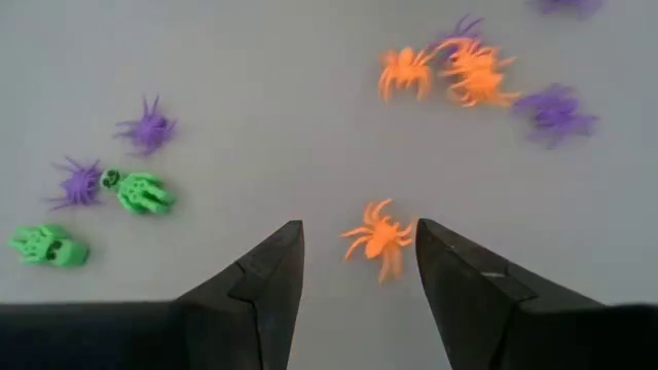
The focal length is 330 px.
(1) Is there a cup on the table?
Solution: No, there is no cup in view.
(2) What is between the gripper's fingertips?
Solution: An orange toy spider.
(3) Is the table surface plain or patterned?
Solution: The surface is plain grey, with no obvious pattern.
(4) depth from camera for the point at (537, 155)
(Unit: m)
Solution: 0.144 m
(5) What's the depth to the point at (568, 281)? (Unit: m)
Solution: 0.129 m
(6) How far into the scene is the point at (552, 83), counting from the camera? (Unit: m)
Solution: 0.152 m
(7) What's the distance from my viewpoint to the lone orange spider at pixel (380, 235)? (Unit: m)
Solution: 0.141 m
